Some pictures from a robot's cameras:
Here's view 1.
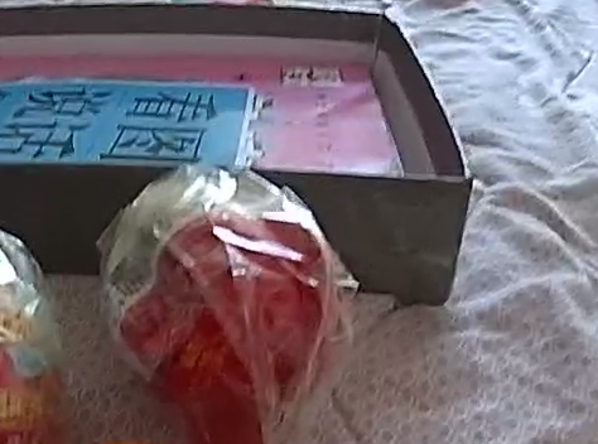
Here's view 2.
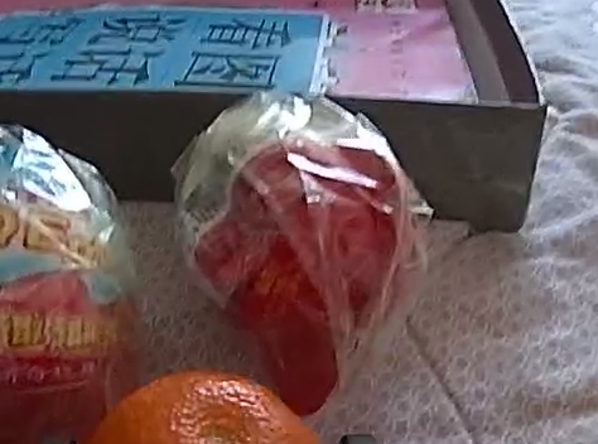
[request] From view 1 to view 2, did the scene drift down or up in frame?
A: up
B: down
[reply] A
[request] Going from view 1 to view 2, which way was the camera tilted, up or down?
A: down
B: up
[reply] A
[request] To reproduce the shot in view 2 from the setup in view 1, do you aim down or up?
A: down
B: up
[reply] A
